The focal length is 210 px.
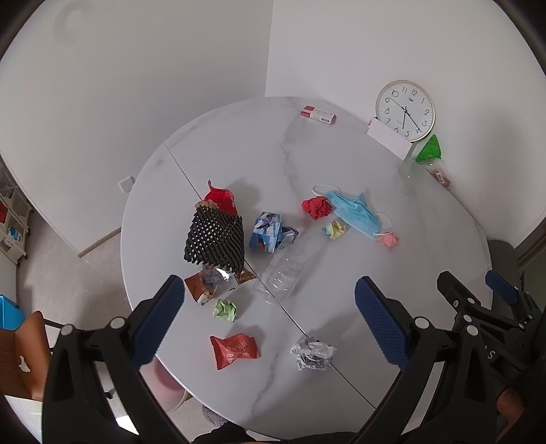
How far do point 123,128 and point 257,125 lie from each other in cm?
72.7

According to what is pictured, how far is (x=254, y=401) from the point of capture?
24.8cm

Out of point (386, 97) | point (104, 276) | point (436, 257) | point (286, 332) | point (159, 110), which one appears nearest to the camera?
point (286, 332)

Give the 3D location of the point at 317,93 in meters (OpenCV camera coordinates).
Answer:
(0.255, -0.680, 0.942)

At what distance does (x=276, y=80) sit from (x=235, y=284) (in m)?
1.243

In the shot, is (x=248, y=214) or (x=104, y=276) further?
(x=104, y=276)

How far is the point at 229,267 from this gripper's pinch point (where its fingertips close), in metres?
0.217

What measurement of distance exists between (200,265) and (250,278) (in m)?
0.104

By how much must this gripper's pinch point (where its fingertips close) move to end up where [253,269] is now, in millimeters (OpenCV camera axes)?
(-30, 52, 255)

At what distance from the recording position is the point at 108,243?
116.1 cm

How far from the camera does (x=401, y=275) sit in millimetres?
399

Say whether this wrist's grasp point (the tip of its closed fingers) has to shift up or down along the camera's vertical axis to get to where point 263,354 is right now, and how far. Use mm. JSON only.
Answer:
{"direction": "down", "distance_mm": 181}

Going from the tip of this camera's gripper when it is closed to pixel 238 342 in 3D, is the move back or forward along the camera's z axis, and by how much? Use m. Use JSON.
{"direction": "forward", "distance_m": 0.158}

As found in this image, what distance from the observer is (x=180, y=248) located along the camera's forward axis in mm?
398

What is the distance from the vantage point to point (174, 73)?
0.780m

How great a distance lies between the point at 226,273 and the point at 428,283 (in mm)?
467

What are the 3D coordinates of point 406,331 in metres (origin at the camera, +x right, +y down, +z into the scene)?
(0.055, 0.043, 0.062)

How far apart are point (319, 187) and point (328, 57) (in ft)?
2.468

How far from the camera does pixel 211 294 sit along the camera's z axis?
334 millimetres

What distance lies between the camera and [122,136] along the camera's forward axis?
0.835m

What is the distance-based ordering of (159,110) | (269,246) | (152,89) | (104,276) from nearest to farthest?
(269,246) → (152,89) → (159,110) → (104,276)

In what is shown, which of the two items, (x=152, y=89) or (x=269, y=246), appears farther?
(x=152, y=89)

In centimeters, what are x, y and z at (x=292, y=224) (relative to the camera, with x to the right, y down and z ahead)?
(5.1, 0.4, 45.5)

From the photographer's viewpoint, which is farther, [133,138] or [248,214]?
[133,138]

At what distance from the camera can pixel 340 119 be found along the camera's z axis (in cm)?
81.1

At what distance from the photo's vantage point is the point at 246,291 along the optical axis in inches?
14.28

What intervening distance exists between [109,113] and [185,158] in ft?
2.109
